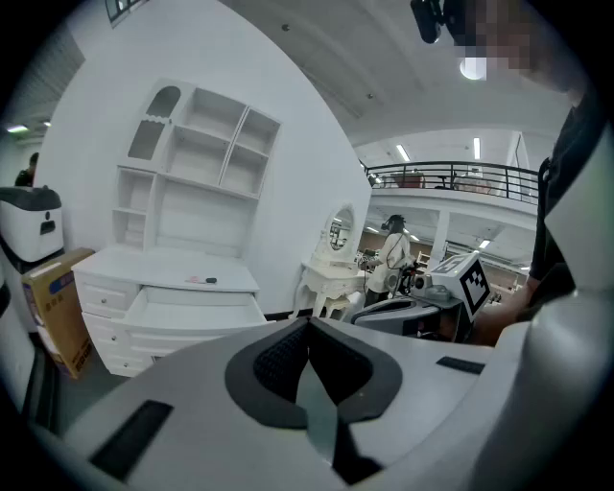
**farther from camera: the point at (189, 189) or the point at (372, 225)?**
The point at (372, 225).

**Less than 160 centimetres between the lens and the point at (415, 213)? (yes/no)**
No.

**Estimate the distance that separates the point at (415, 213) and the point at (311, 292). Use centimetres. No need to be exact. Don't use digits.**
Four hundred four centimetres.

